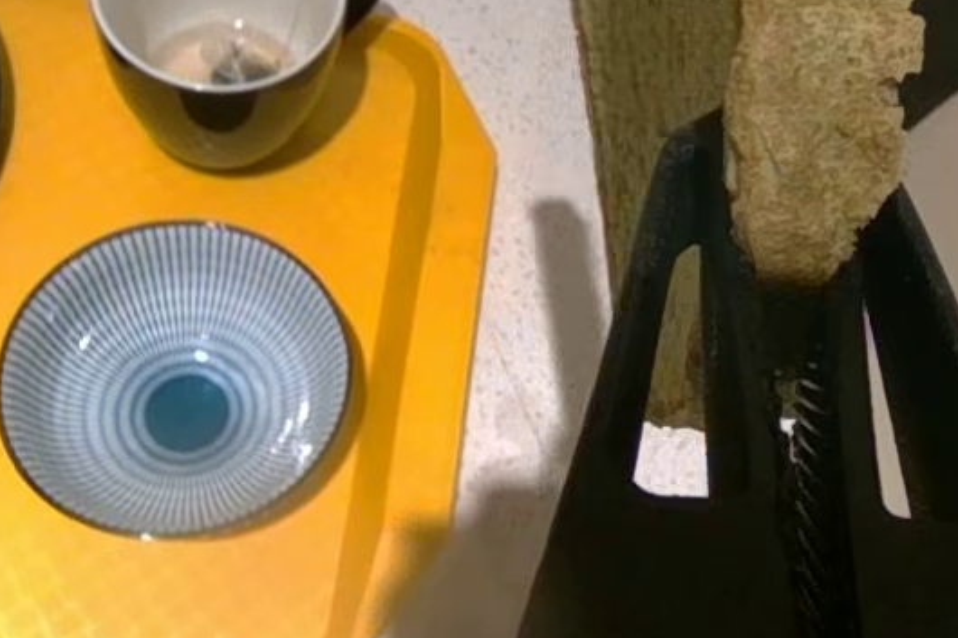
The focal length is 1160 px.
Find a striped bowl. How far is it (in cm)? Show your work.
Pixel: (172, 356)
Edge pixels: (174, 223), (174, 535)
Span in the image = 535 - 223 = 312 px
Physical span ≈ 10.9 cm
Depth = focal length * physical span / span in the image = 1160 * 10.9 / 312 = 40.5 cm
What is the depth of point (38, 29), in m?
0.483
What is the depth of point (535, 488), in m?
0.463
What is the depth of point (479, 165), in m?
0.488
